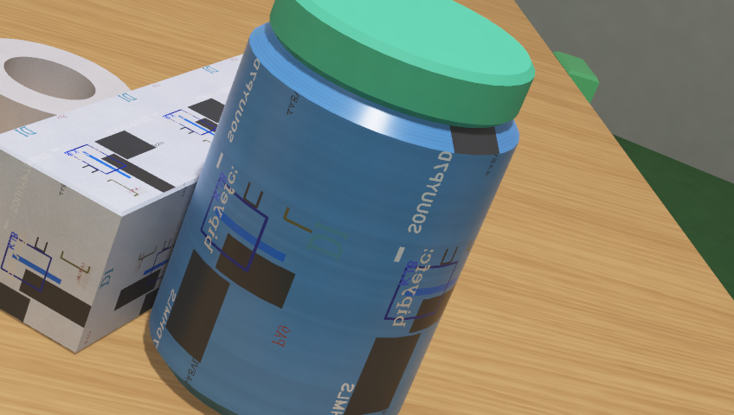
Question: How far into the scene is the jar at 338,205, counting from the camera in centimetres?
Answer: 39

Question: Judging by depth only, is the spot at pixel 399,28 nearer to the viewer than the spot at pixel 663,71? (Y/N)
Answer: Y

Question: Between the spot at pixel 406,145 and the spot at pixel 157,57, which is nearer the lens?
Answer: spot at pixel 406,145

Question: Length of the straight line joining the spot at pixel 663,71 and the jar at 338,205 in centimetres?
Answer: 352

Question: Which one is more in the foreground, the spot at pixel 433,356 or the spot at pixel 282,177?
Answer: spot at pixel 282,177

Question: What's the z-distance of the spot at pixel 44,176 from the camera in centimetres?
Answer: 41

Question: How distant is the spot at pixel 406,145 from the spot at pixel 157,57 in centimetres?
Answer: 29

